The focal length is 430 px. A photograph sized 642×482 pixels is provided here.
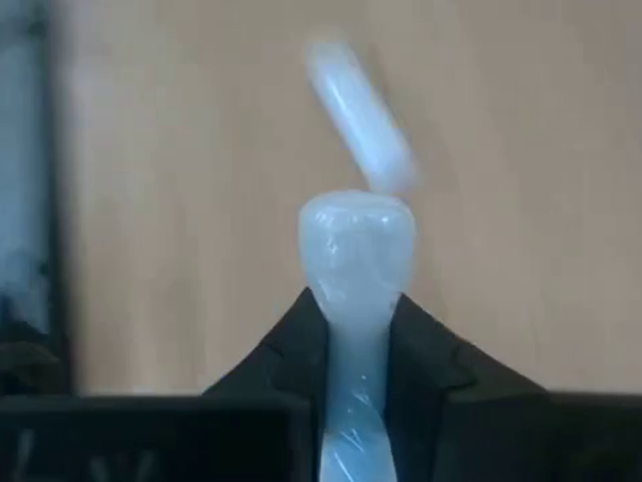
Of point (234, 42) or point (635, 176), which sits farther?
point (234, 42)

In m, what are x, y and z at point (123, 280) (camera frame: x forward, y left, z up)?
(0.269, 0.125, -0.025)

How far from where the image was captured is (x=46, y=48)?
0.328 m

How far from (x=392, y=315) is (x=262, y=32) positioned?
0.243m

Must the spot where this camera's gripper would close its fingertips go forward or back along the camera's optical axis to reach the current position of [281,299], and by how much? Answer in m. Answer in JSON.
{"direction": "forward", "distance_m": 0.129}

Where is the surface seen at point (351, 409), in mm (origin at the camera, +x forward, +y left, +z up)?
(87, -6, -34)

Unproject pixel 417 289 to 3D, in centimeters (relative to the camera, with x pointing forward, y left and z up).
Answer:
(22.0, -4.9, -2.5)

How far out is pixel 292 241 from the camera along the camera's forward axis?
0.796 ft

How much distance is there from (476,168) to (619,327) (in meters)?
0.096

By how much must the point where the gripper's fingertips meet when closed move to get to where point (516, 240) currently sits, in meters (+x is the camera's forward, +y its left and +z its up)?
(0.102, -0.088, 0.019)

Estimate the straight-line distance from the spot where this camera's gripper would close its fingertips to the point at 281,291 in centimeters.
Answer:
13.3

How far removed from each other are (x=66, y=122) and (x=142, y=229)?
4.48 inches

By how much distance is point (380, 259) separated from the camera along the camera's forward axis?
0.288 ft

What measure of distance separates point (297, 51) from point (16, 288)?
247mm

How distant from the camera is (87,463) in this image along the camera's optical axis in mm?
33

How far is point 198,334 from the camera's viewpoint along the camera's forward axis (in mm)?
248

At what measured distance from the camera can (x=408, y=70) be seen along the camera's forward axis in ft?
0.794

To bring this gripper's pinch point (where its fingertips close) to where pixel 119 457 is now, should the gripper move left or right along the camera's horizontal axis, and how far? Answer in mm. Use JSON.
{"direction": "left", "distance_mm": 22}

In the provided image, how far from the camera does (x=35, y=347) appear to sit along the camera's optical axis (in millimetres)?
248

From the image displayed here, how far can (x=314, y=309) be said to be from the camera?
0.294ft

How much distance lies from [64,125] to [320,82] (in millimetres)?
195

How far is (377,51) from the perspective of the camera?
249 mm

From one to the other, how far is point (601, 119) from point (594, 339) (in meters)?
0.104

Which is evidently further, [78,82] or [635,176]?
[78,82]

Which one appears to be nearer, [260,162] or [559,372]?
[559,372]
